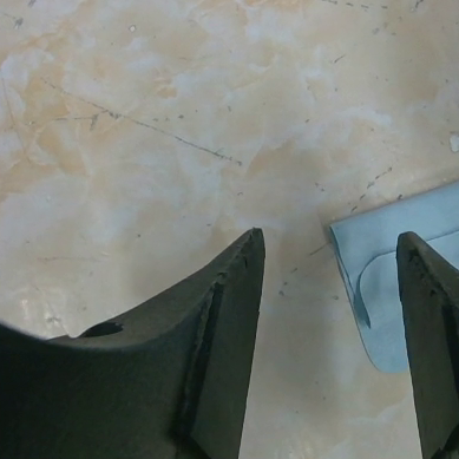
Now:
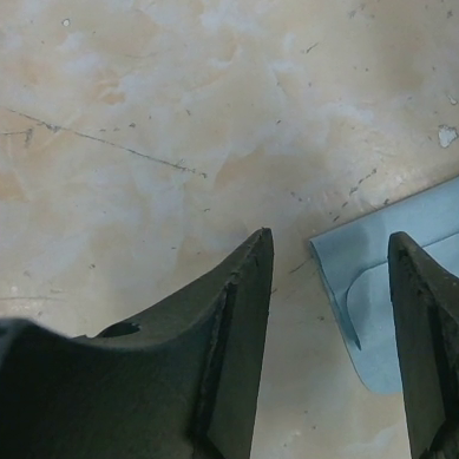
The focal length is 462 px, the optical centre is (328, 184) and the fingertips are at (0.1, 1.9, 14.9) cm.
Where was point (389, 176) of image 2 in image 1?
[403, 174]
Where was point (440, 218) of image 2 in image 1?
[449, 214]
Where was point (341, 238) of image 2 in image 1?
[357, 226]
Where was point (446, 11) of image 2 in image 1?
out of view
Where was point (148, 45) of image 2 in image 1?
[198, 50]
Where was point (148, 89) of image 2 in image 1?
[196, 86]
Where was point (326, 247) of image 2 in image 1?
[343, 233]
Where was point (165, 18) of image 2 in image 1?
[215, 28]
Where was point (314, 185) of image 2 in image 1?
[335, 178]
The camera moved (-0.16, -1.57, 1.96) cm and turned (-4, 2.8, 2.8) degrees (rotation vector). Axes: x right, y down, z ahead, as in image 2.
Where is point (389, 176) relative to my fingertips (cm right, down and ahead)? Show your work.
Same point in image 1: (403, 174)
Lens distortion: small
Without the rotation = (403, 174) rotated by (4, -2.8, -2.8) degrees = (379, 139)
Disparity in y = 139 − 176 = -37 px
Pixels from centre = 139 − 184 = -45 px
Depth = (focal length × move down − pixels from centre × move ahead) ÷ disparity = (462 × (-1.57) − (-45) × 1.96) ÷ (-37) = (-725.34 − (-88.2)) ÷ (-37) = -637.14 ÷ (-37) = 17.2 cm
Right of the camera = (x − centre x) × depth ÷ focal length = (389 − 328) × 17.2 ÷ 462 = 2.3 cm
Down from the camera = (y − centre y) × depth ÷ focal length = (176 − 184) × 17.2 ÷ 462 = -0.3 cm
From the fingertips = (right, down, depth) − fingertips = (2.3, -0.3, 17.2) − (0.1, 1.9, 14.9) = (2.2, -2.2, 2.3) cm
Between the fingers? no
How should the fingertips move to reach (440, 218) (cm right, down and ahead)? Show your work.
Same point in image 1: (449, 214)
Lens distortion: small
Without the rotation = (449, 214) rotated by (4, -2.8, -2.8) degrees = (425, 176)
Disparity in y = 176 − 218 = -42 px
Pixels from centre = 176 − 184 = -8 px
Depth = (focal length × move down − pixels from centre × move ahead) ÷ disparity = (462 × (-1.57) − (-8) × 1.96) ÷ (-42) = (-725.34 − (-15.68)) ÷ (-42) = -709.66 ÷ (-42) = 16.9 cm
Right of the camera = (x − centre x) × depth ÷ focal length = (440 − 328) × 16.9 ÷ 462 = 4.1 cm
Down from the camera = (y − centre y) × depth ÷ focal length = (218 − 184) × 16.9 ÷ 462 = 1.2 cm
From the fingertips = (right, down, depth) − fingertips = (4.1, 1.2, 16.9) − (0.1, 1.9, 14.9) = (4.0, -0.7, 2.0) cm
Between the fingers? no
